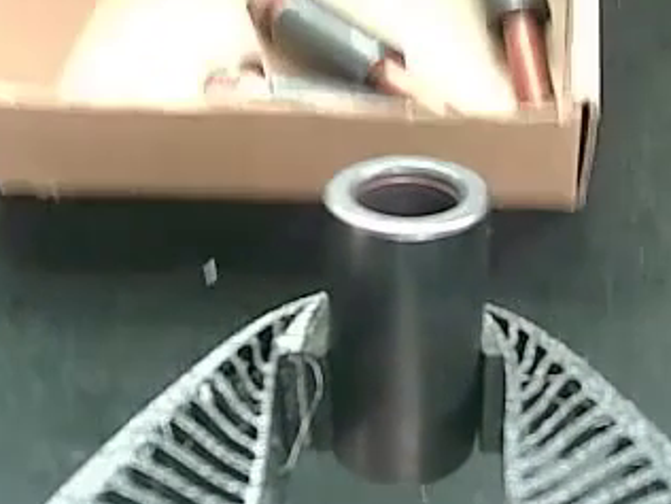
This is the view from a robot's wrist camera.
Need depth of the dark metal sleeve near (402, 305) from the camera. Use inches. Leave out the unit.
4.4
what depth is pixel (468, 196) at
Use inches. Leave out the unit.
4.5
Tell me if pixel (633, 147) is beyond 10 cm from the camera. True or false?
True
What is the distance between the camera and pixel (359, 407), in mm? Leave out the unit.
121
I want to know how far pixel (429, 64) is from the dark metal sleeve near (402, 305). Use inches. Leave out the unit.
6.6
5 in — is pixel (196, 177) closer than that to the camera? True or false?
False
